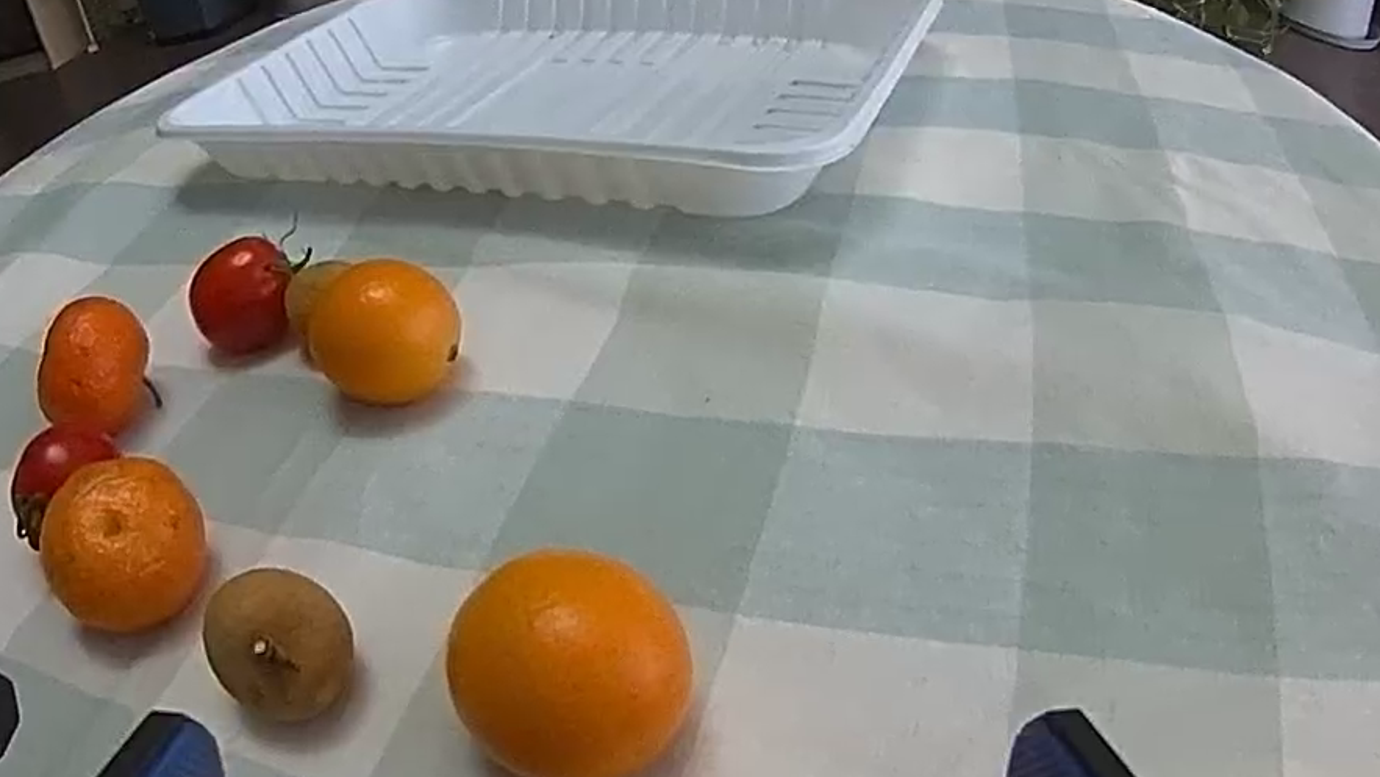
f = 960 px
To push the red tomato located at (x=57, y=451) away from the kiwi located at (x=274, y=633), which side of the red tomato located at (x=57, y=451) does my hand go on, left or right, from the camera's view?
[A] left [B] right
B
If the arm was aimed at the red tomato located at (x=57, y=451) but stopped at the kiwi, on which side of its target did it miss, left or right?
[A] left [B] right
B
Working up from the photo's lower edge, would the kiwi be met sooner than the smooth orange located at (x=386, y=324)?
[A] no [B] yes
B
